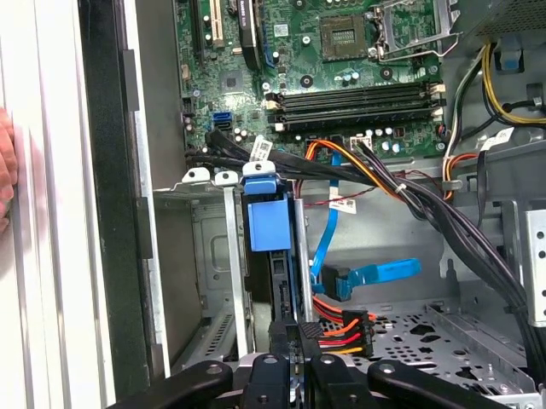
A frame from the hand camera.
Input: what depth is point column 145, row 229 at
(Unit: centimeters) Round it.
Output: approximately 17 cm
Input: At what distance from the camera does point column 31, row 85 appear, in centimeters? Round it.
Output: approximately 35 cm
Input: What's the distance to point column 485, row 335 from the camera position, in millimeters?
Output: approximately 264 mm
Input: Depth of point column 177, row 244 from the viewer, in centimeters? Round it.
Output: approximately 28 cm
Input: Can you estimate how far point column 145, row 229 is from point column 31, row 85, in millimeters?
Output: approximately 296 mm
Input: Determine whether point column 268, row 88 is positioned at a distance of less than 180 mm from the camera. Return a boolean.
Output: false
